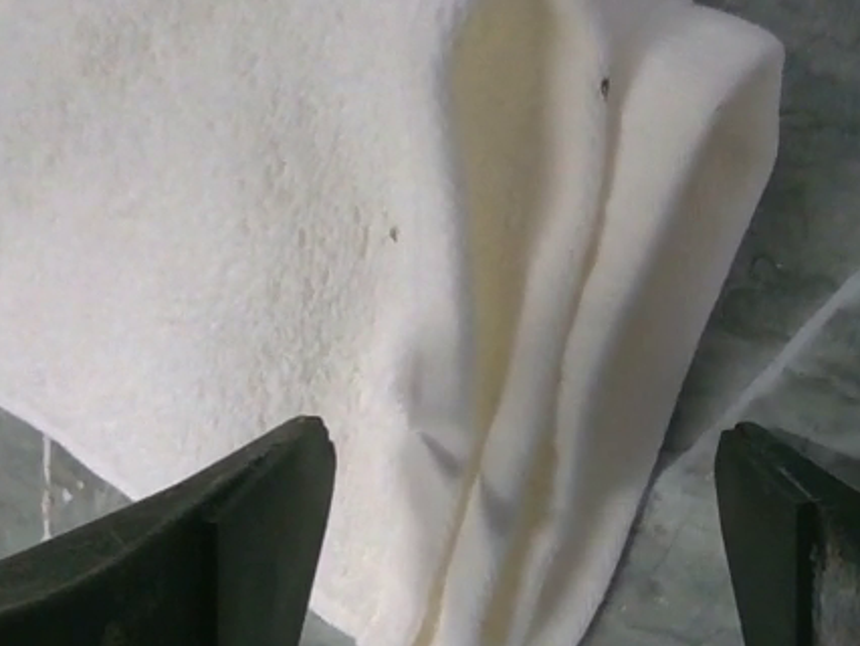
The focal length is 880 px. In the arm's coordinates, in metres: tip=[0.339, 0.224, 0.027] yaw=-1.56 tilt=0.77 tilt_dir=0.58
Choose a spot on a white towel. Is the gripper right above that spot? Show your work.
White towel: pixel (229, 142)
Where the gripper would land: (522, 441)
Error right in the image: about -0.061 m
Error up in the image: about 0.049 m
Image right, in the arm's axes = (cos(yaw), sin(yaw)) = (cos(-1.56), sin(-1.56)) = (0.011, -1.000)
Image up, in the arm's axes = (-sin(yaw), cos(yaw)) = (1.000, 0.011)
Move = error right * image right + error up * image up = -0.061 * (0.011, -1.000) + 0.049 * (1.000, 0.011) = (0.048, 0.062) m
New position = tip + move = (0.339, 0.224) + (0.048, 0.062) = (0.387, 0.286) m
Length of the move = sqrt(0.048^2 + 0.062^2) = 0.078 m
Lined up (within 0.02 m)? 0.078 >= 0.02, so no
